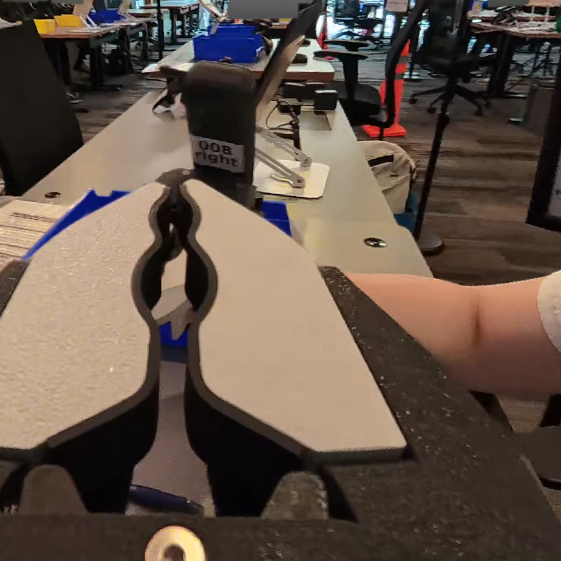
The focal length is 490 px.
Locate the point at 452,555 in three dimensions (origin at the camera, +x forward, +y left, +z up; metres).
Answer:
(0.064, -0.017, -0.029)

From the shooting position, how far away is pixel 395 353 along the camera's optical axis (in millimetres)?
86

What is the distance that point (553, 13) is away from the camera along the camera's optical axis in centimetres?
496.8

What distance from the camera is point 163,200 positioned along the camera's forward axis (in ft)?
0.37

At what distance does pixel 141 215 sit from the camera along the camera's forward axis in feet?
0.34

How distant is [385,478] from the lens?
0.227 feet

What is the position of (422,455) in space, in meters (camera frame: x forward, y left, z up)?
(0.073, -0.017, -0.022)

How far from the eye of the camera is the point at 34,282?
8.3 centimetres

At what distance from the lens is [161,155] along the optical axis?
120.8 centimetres

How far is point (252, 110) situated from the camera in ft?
0.97

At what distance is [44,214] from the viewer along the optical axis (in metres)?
0.80
